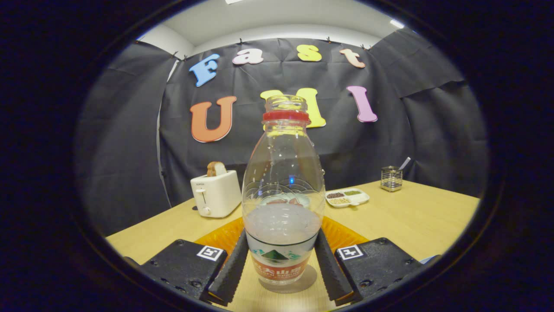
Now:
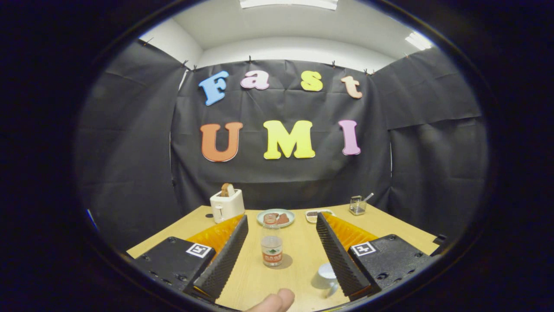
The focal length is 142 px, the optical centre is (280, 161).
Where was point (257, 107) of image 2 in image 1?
[252, 80]
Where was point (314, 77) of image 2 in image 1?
[310, 49]
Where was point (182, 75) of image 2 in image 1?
[172, 65]
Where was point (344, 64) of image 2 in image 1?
[339, 40]
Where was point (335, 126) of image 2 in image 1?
[343, 93]
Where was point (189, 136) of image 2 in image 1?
[178, 119]
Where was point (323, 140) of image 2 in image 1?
[333, 107]
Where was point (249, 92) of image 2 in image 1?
[242, 68]
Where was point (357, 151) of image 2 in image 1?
[374, 117]
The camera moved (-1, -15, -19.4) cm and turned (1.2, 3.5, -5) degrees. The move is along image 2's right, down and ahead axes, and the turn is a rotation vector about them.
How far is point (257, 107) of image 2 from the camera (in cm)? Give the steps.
Match in image 1: (252, 80)
Lens distortion: too large to triangulate
Estimated depth ≈ 94.0 cm
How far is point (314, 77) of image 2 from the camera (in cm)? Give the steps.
Match in image 1: (310, 49)
Lens distortion: too large to triangulate
Estimated depth ≈ 98.0 cm
